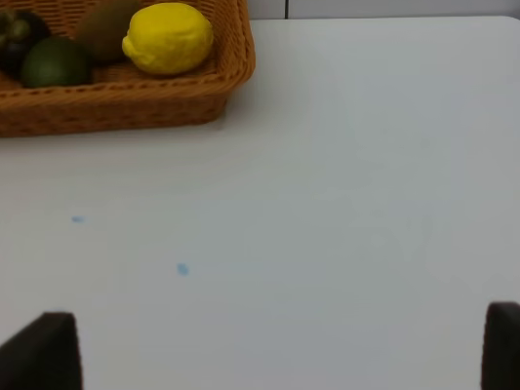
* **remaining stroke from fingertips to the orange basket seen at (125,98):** 37.4cm
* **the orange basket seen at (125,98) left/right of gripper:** Left
